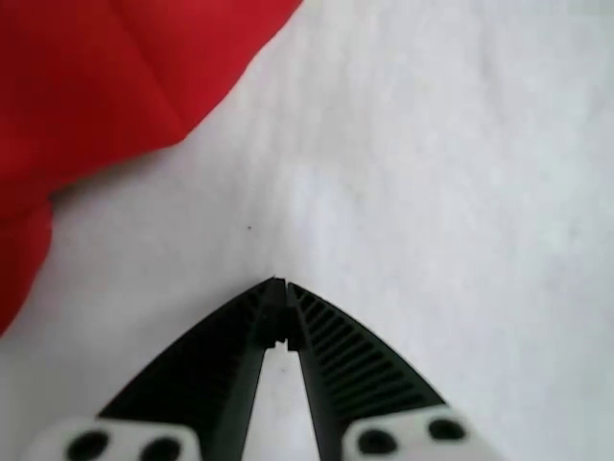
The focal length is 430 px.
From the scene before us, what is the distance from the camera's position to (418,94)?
4.69 inches

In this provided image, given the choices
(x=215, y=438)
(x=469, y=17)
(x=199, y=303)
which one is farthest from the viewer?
(x=199, y=303)

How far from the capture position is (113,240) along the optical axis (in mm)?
134

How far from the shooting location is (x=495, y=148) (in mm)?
120

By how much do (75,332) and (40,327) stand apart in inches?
0.47

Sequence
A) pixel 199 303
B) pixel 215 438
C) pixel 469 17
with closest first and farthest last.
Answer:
pixel 215 438 → pixel 469 17 → pixel 199 303

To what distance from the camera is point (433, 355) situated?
0.432 feet

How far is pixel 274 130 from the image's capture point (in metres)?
0.124

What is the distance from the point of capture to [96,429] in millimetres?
73

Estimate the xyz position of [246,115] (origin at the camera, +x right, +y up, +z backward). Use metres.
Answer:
(-0.017, 0.033, -0.124)

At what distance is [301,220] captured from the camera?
0.419 ft

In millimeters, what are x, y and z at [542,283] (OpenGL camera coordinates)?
(68, -15, -125)

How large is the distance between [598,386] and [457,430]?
3.18 inches

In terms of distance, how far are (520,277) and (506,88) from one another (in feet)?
0.173

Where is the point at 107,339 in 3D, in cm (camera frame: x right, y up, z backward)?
(-6.4, -3.5, -13.9)

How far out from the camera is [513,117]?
0.118 meters

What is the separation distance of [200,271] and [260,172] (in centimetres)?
3.6

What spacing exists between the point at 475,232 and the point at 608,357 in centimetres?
5.5

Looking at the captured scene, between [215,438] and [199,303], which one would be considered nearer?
[215,438]

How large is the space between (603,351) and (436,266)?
0.181 feet

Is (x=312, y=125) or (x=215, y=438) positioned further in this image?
(x=312, y=125)

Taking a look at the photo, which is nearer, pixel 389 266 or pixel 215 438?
pixel 215 438

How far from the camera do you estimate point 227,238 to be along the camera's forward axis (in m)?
0.131
